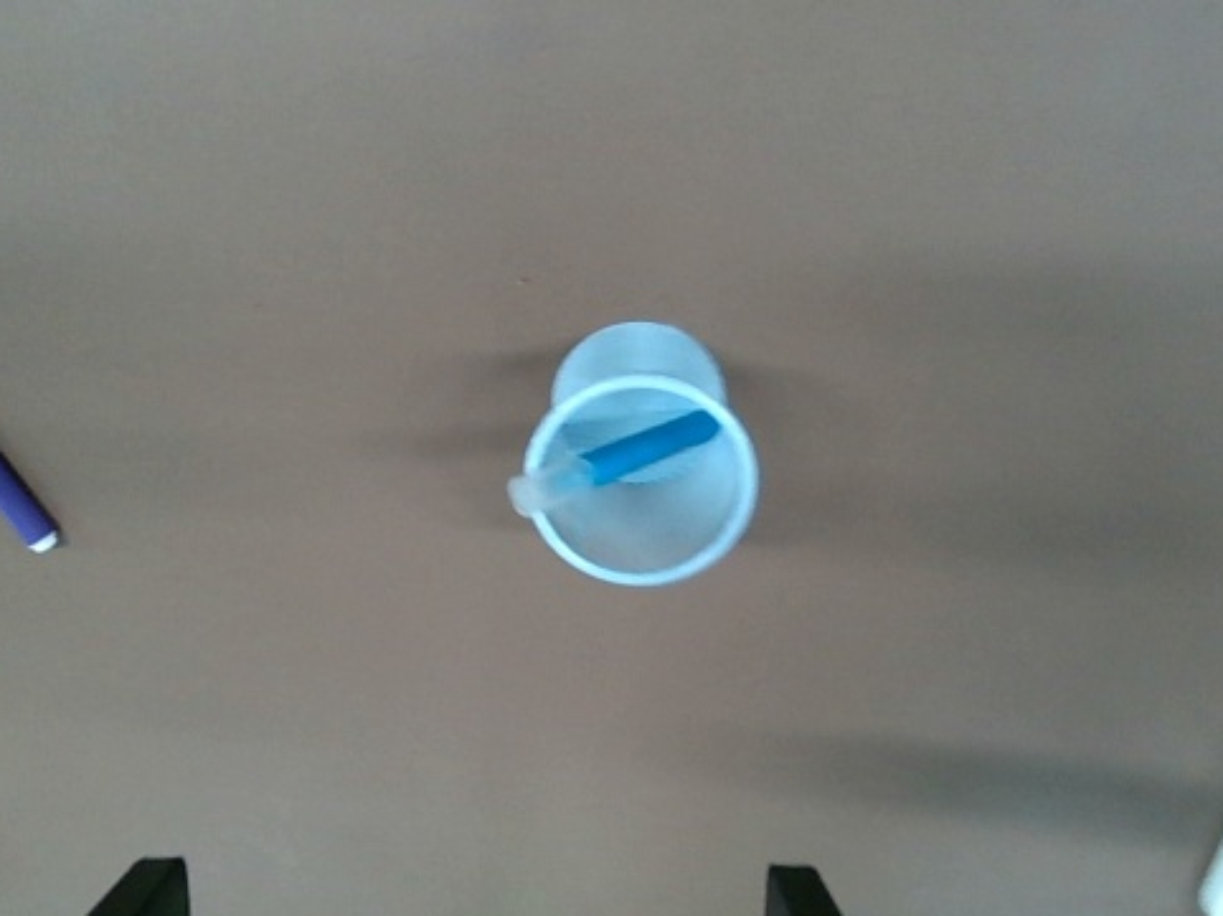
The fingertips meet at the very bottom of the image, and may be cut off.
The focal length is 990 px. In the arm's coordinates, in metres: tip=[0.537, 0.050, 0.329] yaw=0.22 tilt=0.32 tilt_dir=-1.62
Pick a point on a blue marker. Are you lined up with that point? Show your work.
Blue marker: pixel (536, 490)
Going straight down, the gripper lands at: (570, 426)
Offset right in the image: about -0.013 m
Offset up in the image: about -0.024 m
Image right, in the arm's axes = (cos(yaw), sin(yaw)) = (cos(0.22), sin(0.22)) = (0.976, 0.218)
Image up, in the arm's axes = (-sin(yaw), cos(yaw)) = (-0.218, 0.976)
Move = offset right * image right + offset up * image up = -0.013 * (0.976, 0.218) + (-0.024) * (-0.218, 0.976) = (-0.007, -0.026) m
Target = tip + move = (0.537, 0.050) + (-0.007, -0.026) = (0.530, 0.024) m
Length of the move = sqrt((-0.007)^2 + (-0.026)^2) = 0.027 m
Lined up (within 0.02 m)? 0.027 >= 0.02, so no
